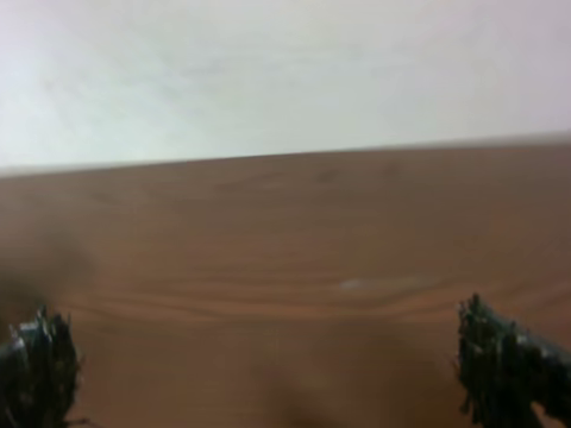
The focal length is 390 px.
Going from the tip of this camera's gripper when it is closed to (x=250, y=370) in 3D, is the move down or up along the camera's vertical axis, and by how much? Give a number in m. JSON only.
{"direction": "down", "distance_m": 0.081}

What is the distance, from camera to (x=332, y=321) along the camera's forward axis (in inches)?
12.35

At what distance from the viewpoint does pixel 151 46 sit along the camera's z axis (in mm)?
536

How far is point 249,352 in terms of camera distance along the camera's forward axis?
29.6 cm

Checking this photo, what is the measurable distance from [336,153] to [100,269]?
0.361 meters

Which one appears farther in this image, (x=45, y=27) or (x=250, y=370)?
(x=45, y=27)

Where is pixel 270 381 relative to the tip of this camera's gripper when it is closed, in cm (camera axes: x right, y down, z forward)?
(-0.4, 8.4, 17.9)

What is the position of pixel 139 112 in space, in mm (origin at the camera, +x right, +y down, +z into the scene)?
(-228, -159, 587)

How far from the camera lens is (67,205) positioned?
53.6cm

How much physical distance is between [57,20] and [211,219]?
371 mm

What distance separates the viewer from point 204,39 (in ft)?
1.738

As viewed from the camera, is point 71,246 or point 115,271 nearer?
point 115,271

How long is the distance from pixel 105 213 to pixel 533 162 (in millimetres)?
556

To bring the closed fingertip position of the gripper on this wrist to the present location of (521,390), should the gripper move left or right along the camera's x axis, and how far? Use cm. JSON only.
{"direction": "right", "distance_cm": 4.9}

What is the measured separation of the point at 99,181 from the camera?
1.944 ft

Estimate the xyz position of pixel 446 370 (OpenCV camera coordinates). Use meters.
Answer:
(0.109, 0.106, 0.269)

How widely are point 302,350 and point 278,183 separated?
27.1 centimetres

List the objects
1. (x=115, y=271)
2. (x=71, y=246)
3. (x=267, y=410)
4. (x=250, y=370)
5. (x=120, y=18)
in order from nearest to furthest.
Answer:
(x=267, y=410) → (x=250, y=370) → (x=115, y=271) → (x=71, y=246) → (x=120, y=18)

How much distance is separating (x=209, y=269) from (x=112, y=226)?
0.565 feet

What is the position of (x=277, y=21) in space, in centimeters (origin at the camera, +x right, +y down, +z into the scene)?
(-1.1, -25.8, 51.7)

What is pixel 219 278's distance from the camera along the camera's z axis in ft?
1.213

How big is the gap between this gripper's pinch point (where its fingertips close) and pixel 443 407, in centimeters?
20.5

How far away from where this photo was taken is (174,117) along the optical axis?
1.933ft

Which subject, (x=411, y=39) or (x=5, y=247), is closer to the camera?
(x=5, y=247)

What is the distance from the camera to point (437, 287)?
1.101ft

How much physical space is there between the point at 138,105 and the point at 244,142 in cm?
17.3

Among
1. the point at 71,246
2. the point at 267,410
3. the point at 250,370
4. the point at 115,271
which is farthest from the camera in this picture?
the point at 71,246
